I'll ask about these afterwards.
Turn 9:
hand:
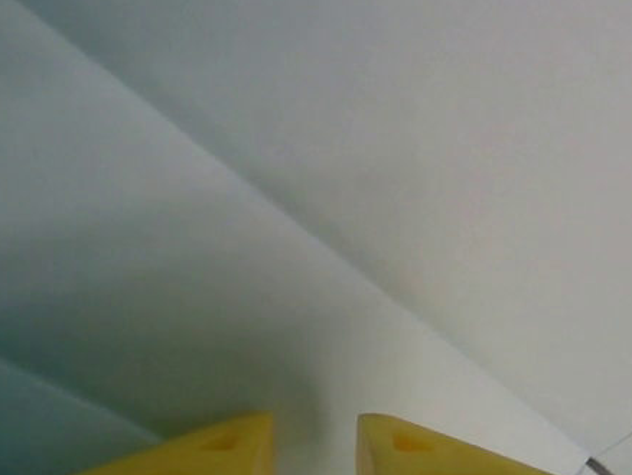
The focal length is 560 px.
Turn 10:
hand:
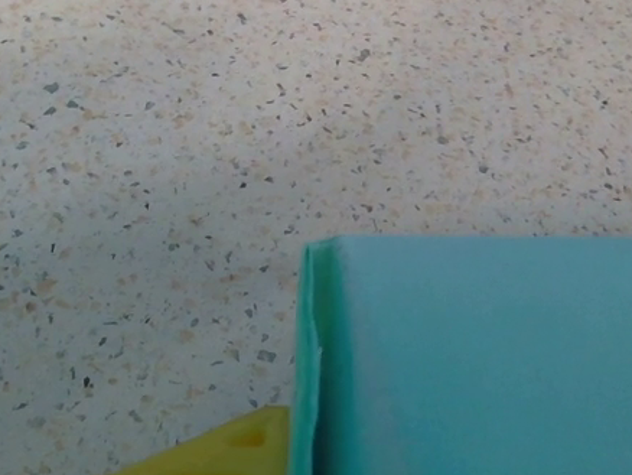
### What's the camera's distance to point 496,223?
About 18.7 centimetres.

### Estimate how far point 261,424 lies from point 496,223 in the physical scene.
About 12.8 centimetres.

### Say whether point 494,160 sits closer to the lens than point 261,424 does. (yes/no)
No.

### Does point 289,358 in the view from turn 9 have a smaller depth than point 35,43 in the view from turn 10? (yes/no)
Yes.

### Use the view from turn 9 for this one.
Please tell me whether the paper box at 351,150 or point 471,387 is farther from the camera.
Point 471,387.

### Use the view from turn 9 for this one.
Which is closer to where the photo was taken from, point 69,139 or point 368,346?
Point 69,139.

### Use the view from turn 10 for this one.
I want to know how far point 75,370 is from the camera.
About 13.6 centimetres.

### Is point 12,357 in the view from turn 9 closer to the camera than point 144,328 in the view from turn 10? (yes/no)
Yes.

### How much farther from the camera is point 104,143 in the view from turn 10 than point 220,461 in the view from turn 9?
9.4 centimetres.

